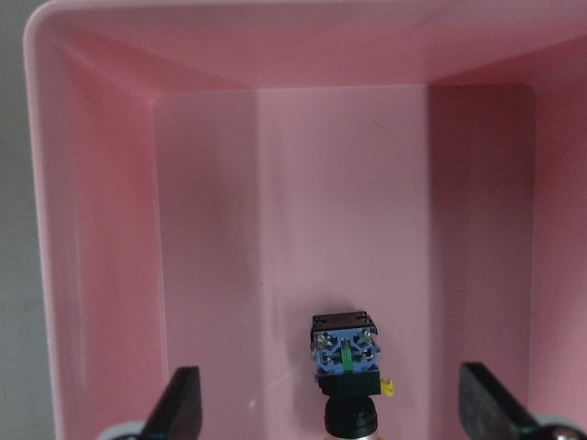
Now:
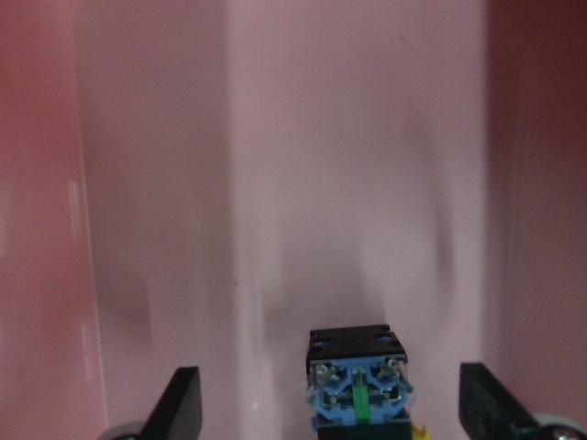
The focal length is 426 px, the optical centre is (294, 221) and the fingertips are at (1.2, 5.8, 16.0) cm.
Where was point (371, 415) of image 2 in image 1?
[353, 368]
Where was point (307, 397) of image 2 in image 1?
[311, 356]
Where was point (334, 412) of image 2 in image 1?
[329, 366]
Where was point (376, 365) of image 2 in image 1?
[356, 334]
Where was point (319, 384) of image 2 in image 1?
[319, 347]
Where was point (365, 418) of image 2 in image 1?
[349, 370]
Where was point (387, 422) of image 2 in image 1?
[364, 372]
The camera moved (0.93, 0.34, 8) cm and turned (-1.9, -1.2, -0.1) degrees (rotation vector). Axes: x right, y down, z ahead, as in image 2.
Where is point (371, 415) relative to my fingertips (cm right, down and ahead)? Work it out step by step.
In image 1: (353, 368)
Lens distortion: small
With the camera's turn undone = (353, 368) rotated by (1.9, 1.2, 0.1) degrees = (361, 353)
Parallax in y = 353 − 415 = -62 px
Pixels from centre = 353 − 221 = 132 px
Depth = (focal length × move down − pixels from centre × move ahead) / parallax = (426 × 0.34 − 132 × 8) / (-62) = (144.84 − 1056) / (-62) = -911.16 / (-62) = 14.7 cm
Right of the camera = (x − centre x) × depth / focal length = (371 − 294) × 14.7 / 426 = 2.7 cm
Down from the camera = (y − centre y) × depth / focal length = (415 − 221) × 14.7 / 426 = 6.7 cm
From the fingertips = (right, down, depth) − fingertips = (2.7, 6.7, 14.7) − (1.2, 5.8, 16.0) = (1.5, 0.9, -1.3) cm
Between the fingers? yes
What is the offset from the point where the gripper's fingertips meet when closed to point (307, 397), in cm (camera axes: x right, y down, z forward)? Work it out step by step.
In image 1: (311, 356)
Lens distortion: small
With the camera's turn undone = (311, 356) rotated by (1.9, 1.2, 0.1) degrees = (320, 341)
Parallax in y = 341 − 397 = -56 px
Pixels from centre = 341 − 221 = 120 px
Depth = (focal length × move down − pixels from centre × move ahead) / parallax = (426 × 0.34 − 120 × 8) / (-56) = (144.84 − 960) / (-56) = -815.16 / (-56) = 14.6 cm
Right of the camera = (x − centre x) × depth / focal length = (307 − 294) × 14.6 / 426 = 0.4 cm
Down from the camera = (y − centre y) × depth / focal length = (397 − 221) × 14.6 / 426 = 6.0 cm
From the fingertips = (right, down, depth) − fingertips = (0.4, 6.0, 14.6) − (1.2, 5.8, 16.0) = (-0.8, 0.2, -1.4) cm
Between the fingers? yes
